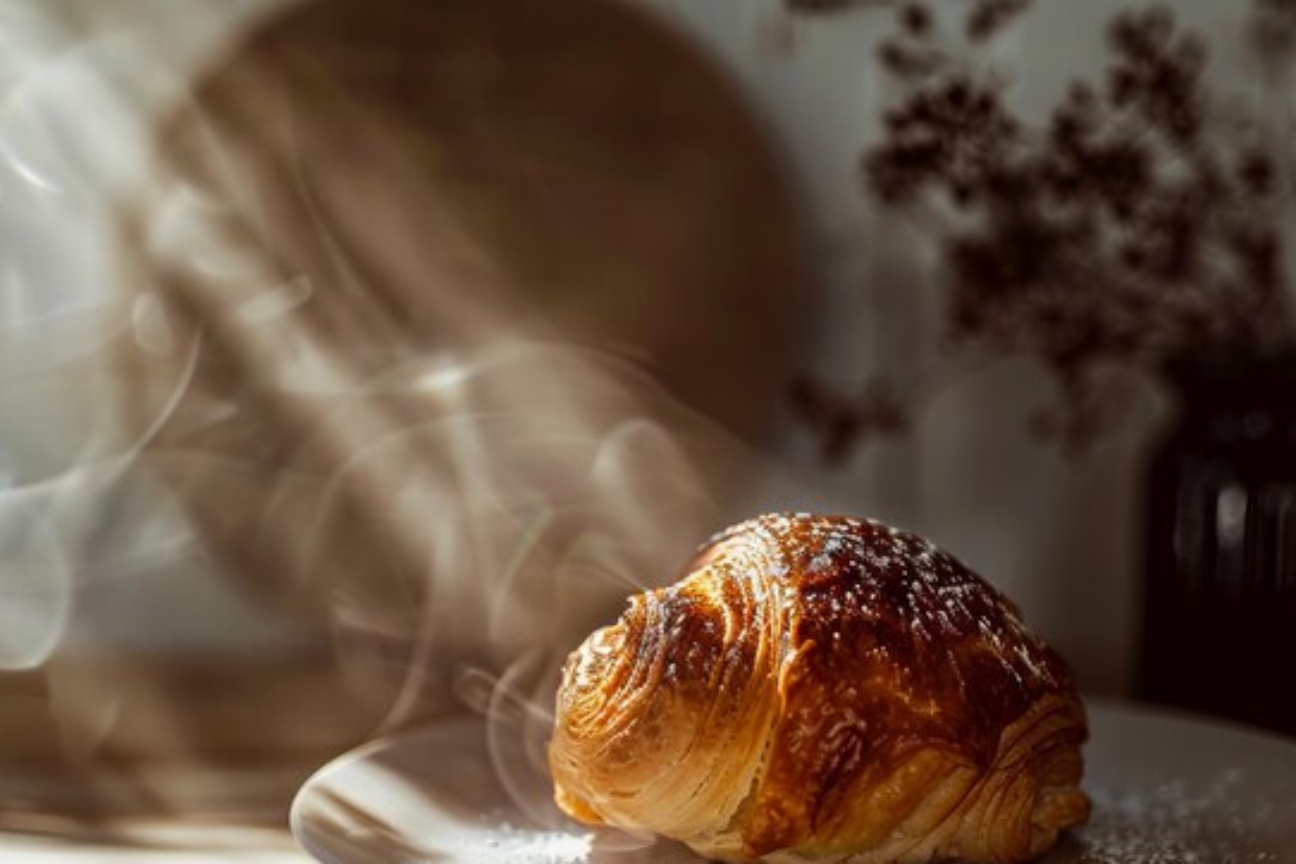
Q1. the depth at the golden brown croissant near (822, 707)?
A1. 21.1 inches

